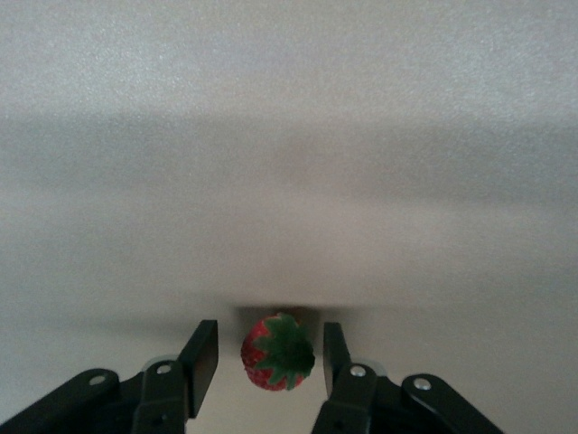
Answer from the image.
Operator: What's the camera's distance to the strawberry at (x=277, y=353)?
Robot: About 14.3 cm.
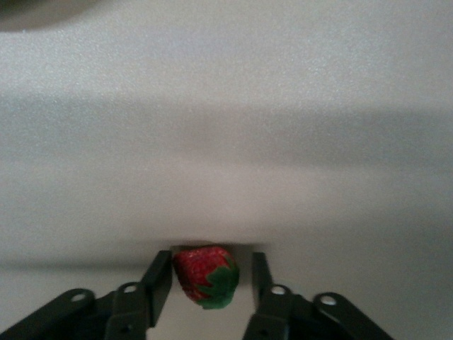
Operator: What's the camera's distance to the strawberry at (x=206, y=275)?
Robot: About 13.4 cm.
